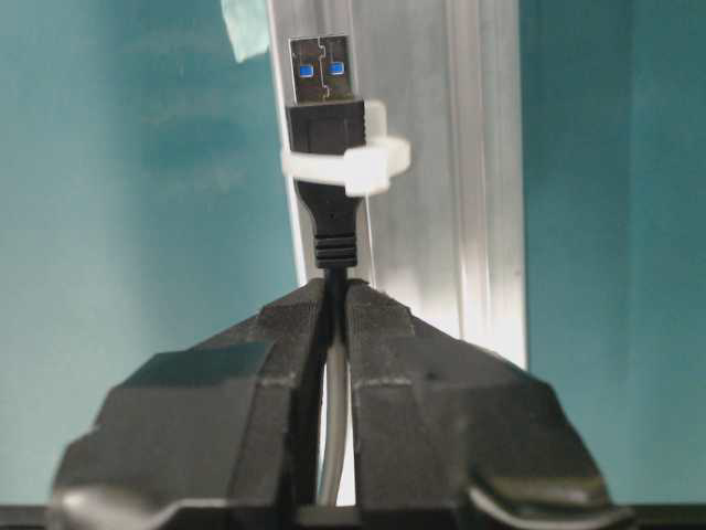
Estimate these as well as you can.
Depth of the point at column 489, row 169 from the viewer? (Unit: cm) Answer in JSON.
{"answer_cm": 18.1}
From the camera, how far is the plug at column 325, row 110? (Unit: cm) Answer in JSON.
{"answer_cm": 14.8}
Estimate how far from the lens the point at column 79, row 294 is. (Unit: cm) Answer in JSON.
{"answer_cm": 20.1}
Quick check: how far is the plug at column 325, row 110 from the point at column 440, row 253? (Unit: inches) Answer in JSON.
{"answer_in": 2.2}
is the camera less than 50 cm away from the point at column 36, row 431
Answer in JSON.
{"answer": true}
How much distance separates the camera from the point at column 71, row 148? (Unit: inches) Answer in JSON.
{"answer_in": 7.5}
